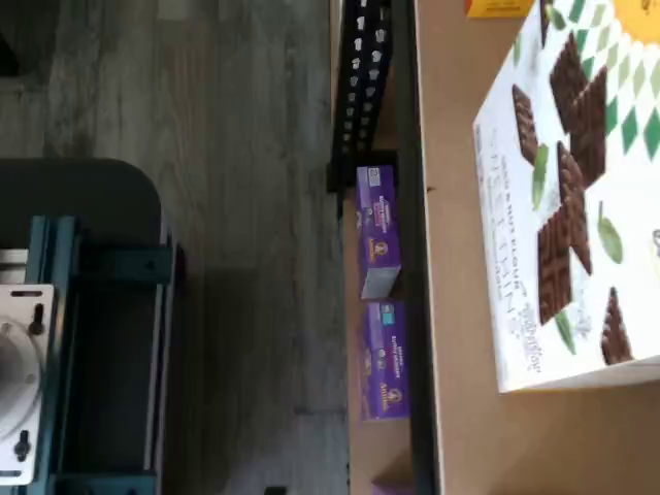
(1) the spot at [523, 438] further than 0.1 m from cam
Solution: yes
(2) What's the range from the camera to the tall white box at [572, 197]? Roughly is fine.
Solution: about 0.21 m
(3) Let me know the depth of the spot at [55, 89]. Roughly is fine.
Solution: about 1.14 m
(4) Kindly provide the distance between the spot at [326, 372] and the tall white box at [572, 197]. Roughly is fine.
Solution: about 0.84 m
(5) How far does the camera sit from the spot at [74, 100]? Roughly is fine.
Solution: about 1.14 m
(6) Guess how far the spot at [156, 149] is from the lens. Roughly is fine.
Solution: about 1.12 m
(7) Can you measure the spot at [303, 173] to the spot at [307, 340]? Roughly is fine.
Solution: about 0.30 m
